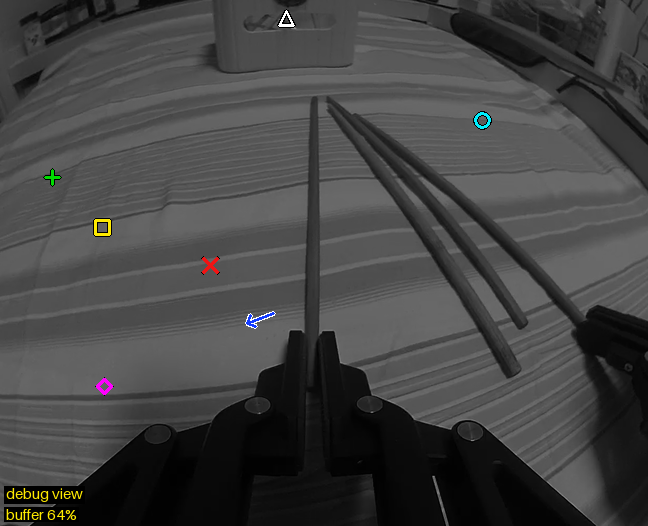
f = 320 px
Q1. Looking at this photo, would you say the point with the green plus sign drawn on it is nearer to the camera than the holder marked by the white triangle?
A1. yes

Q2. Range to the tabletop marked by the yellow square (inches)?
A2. ~6.2 in

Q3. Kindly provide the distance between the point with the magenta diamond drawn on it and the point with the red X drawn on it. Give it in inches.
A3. ~3.0 in

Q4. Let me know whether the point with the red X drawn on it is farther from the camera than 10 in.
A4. no

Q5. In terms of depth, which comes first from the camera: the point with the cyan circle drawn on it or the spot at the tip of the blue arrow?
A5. the spot at the tip of the blue arrow

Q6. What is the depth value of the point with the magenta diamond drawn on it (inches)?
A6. ~4.2 in

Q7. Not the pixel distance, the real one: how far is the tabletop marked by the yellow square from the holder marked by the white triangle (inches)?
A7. ~10.8 in

